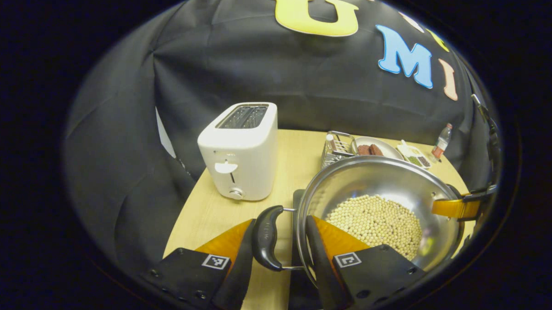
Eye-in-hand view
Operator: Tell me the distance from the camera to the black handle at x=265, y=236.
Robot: 10.0 centimeters
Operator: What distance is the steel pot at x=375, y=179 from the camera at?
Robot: 20.5 centimeters
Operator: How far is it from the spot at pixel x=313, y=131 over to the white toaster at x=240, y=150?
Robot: 44.9 centimeters
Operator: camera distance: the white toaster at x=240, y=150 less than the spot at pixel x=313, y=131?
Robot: yes
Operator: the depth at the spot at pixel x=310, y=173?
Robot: 40.1 centimeters
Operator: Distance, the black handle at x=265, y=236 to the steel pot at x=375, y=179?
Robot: 20.8 centimeters
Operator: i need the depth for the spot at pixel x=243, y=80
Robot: 45.0 centimeters
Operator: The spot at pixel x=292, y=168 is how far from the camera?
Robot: 42.1 centimeters
